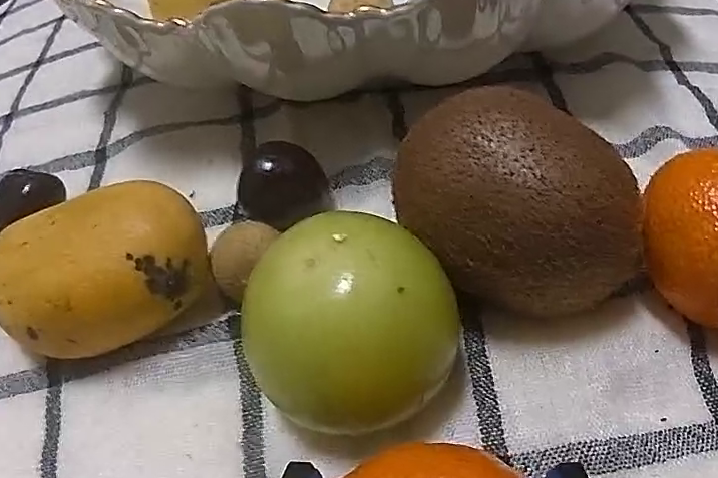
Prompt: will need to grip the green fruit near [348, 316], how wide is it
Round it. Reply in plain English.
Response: About 4 centimeters, judging by the image.

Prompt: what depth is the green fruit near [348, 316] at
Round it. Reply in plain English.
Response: About 12 centimeters from the camera.

